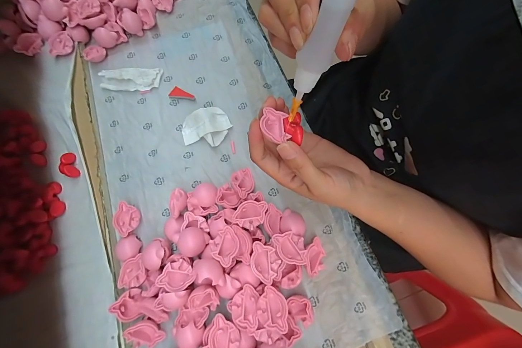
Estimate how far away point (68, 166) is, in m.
0.298
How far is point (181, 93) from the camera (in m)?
0.337
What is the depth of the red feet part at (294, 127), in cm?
20.6
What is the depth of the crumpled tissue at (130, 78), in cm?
34.7
